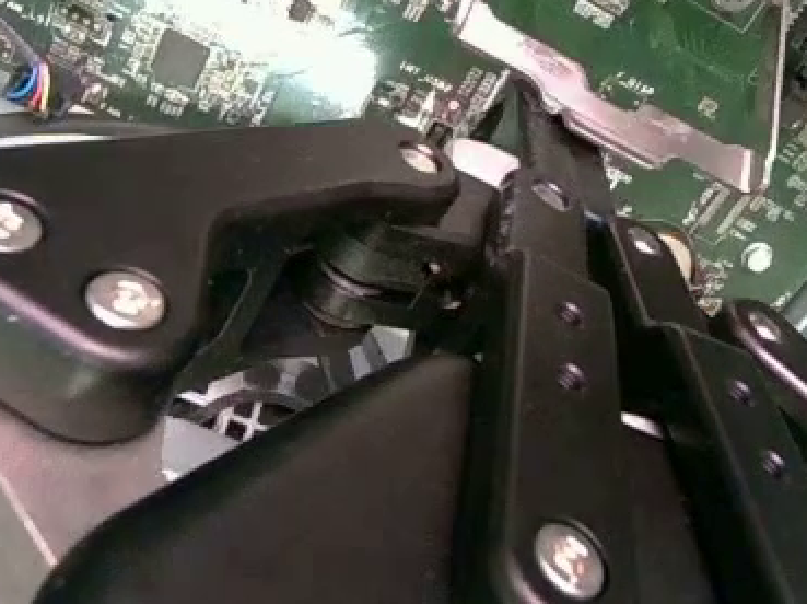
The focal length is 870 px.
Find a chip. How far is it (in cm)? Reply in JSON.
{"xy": [178, 64], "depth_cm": 19.5}
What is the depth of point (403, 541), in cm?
6.6
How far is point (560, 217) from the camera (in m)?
0.121
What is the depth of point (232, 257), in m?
0.087
